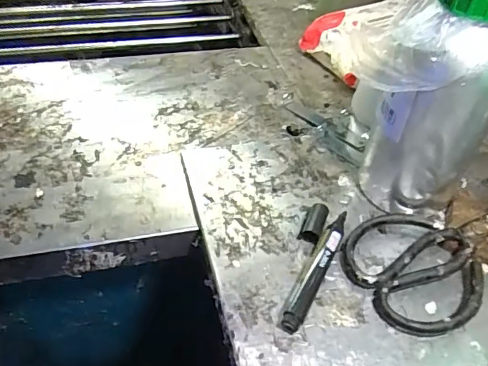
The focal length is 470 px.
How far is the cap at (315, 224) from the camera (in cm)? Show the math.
Edge pixels: (322, 203), (307, 242)
Physical size across the line of sight ≈ 3.7 cm
Size in the image = √((322 - 307)² + (242 - 203)²) = 42 px
Depth = focal length × physical size / size in the image = 470 × 3.7 / 42 = 41.4 cm
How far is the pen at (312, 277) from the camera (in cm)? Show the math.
Edge pixels: (326, 207), (284, 331)
Physical size across the line of sight ≈ 10.7 cm
Size in the image = √((326 - 284)² + (331 - 207)²) = 131 px
Depth = focal length × physical size / size in the image = 470 × 10.7 / 131 = 38.4 cm
